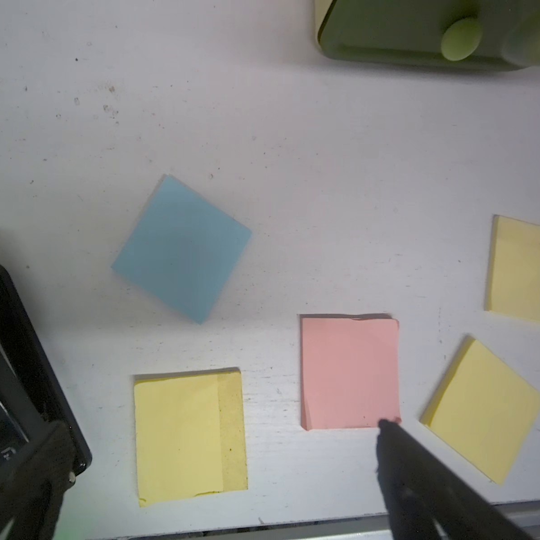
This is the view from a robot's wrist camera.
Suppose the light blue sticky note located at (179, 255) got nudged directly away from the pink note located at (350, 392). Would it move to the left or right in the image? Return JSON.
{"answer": "left"}

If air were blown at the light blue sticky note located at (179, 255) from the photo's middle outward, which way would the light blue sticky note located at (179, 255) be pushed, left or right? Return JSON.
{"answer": "left"}

